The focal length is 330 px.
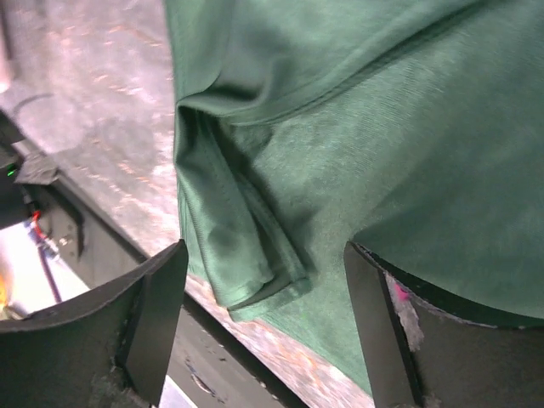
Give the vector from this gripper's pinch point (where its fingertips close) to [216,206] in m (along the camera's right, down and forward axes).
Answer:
(-0.024, -0.020, 0.012)

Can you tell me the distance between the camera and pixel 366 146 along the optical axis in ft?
0.432

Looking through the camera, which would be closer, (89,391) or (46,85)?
(89,391)

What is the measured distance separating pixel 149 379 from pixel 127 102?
171 millimetres

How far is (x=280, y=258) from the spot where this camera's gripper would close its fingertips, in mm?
23

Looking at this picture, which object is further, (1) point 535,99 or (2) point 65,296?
(2) point 65,296

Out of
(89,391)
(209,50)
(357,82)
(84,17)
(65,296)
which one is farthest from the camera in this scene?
(65,296)

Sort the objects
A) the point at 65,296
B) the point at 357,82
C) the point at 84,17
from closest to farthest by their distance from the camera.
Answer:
the point at 357,82
the point at 84,17
the point at 65,296

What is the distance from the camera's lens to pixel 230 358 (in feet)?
0.847

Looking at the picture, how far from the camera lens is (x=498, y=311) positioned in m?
0.075

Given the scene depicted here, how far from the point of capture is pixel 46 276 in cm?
44.9

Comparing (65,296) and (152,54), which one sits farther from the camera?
(65,296)

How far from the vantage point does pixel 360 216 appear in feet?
0.475

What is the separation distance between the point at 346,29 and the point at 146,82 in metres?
0.126

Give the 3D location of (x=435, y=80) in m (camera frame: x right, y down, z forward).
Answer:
(0.055, -0.041, 0.110)

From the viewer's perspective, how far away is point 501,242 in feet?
0.379

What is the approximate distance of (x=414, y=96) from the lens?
0.378 ft

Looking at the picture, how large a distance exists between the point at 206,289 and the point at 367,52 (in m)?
0.187

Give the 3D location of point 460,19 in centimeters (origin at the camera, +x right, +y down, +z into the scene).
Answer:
(5.8, -5.6, 10.0)

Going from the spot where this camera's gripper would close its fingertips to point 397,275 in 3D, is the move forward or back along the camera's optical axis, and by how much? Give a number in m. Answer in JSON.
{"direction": "back", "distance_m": 0.047}

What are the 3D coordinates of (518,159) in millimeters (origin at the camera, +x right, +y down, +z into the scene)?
(79, -14, 104)

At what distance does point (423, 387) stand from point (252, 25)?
13.8 centimetres

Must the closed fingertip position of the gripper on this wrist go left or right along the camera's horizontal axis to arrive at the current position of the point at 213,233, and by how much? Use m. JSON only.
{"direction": "left", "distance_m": 0.025}

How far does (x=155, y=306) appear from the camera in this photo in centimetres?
10.5

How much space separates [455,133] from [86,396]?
5.01 inches

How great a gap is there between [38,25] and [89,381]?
10.68 inches

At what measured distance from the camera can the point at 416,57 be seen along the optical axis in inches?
4.34
